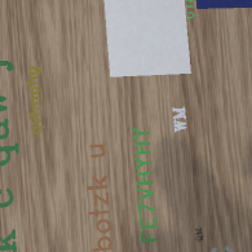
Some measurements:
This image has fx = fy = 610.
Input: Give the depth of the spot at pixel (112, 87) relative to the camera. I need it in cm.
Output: 35.5 cm
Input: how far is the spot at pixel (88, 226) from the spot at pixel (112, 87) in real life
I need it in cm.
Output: 8.1 cm
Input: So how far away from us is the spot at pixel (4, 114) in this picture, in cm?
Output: 34.0 cm
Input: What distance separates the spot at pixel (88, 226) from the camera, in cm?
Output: 34.4 cm
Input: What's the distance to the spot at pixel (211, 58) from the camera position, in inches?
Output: 14.6 in
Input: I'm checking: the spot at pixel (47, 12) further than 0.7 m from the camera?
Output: no
